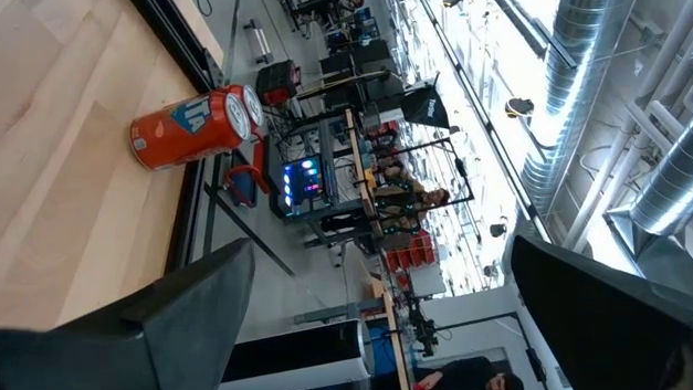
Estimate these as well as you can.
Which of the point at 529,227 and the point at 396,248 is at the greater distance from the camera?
the point at 529,227
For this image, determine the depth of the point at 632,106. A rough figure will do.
2.7 meters
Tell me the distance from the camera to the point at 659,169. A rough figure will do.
2.1 meters
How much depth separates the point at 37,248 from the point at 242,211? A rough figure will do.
2.4 meters
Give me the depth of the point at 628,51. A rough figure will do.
2.8 meters
